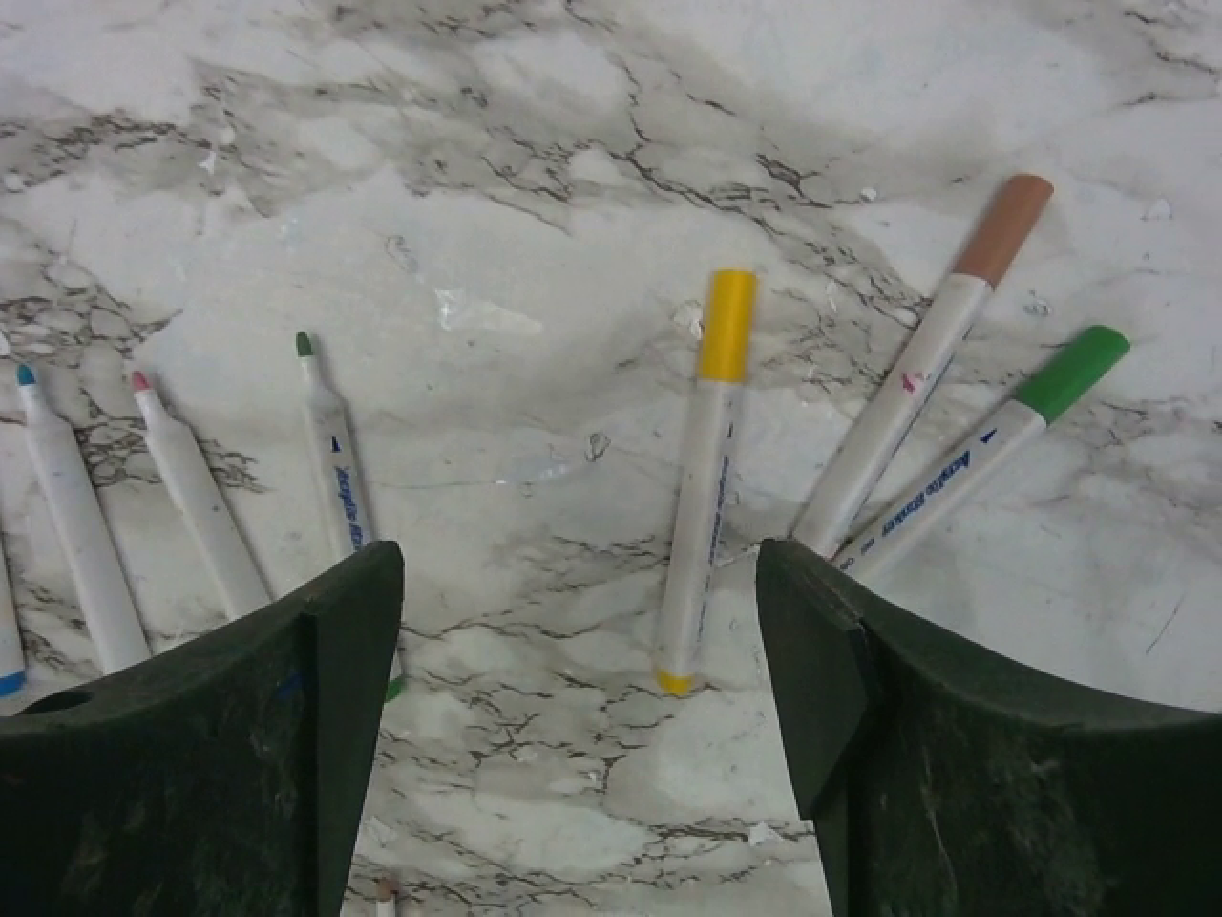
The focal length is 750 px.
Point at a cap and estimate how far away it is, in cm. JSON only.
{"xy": [1083, 362], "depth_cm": 20.4}
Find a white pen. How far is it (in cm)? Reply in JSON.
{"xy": [79, 520], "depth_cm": 22.4}
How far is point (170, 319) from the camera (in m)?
0.222
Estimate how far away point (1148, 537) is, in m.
0.218
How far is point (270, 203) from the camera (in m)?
0.217
